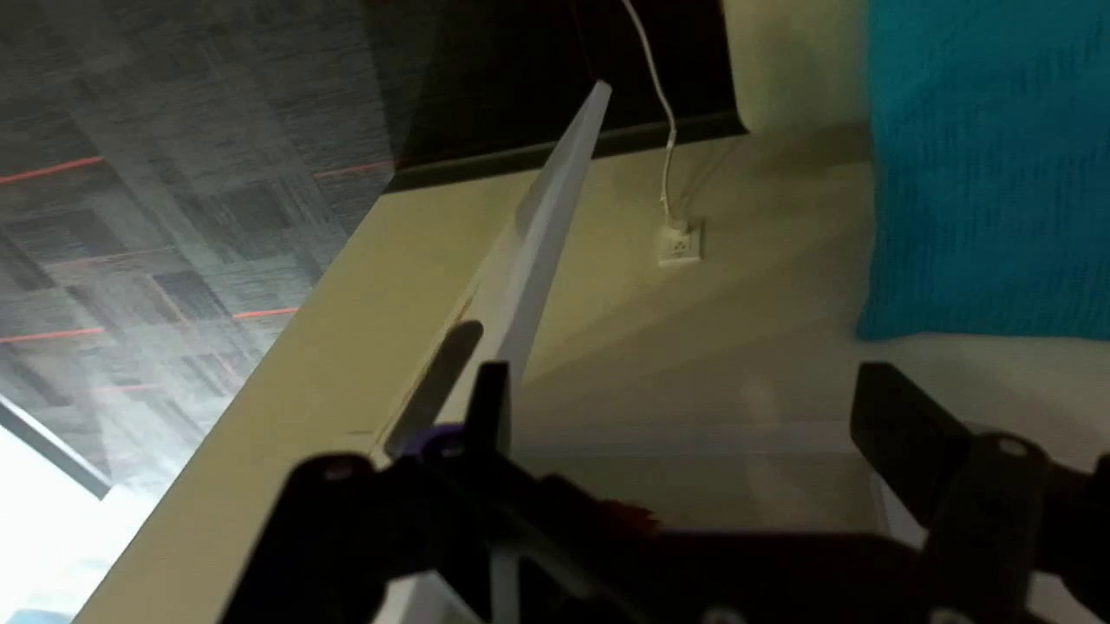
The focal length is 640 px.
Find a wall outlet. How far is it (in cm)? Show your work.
Pixel: (680, 245)
Endpoints: (657, 244), (701, 244)
Apparent size = 701 - 657 = 44 px
Physical size: about 7.5 cm
Distance from the camera = focal length * physical size / apparent size = 640 * 7.5 / 44 = 109.1 cm
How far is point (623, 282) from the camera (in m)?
1.082
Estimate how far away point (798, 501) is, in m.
0.649
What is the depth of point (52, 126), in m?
1.884
